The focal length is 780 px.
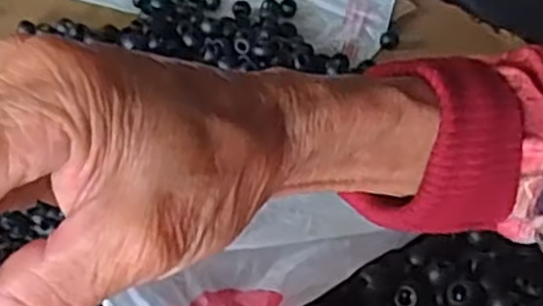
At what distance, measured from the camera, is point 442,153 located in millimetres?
263

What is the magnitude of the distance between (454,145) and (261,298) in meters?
0.132

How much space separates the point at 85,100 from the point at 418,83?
0.437ft

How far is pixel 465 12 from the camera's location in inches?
28.20

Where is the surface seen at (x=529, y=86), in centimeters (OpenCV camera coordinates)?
(9.4, -2.4, 28.9)

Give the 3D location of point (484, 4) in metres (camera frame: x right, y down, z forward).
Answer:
(0.188, -0.132, 0.698)

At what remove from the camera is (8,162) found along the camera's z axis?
160 mm

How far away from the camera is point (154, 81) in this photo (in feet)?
0.598

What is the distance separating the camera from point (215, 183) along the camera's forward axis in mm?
186

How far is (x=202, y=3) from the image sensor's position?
65.0cm

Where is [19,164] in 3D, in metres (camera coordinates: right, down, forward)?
(-0.052, 0.002, 0.161)

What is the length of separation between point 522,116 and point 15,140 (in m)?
0.188

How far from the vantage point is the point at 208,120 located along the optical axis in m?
0.189

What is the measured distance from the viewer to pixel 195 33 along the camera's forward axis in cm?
60.0

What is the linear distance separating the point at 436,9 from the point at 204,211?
0.573 m

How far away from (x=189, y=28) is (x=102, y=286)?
0.450 meters

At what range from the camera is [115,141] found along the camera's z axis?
17.2 cm
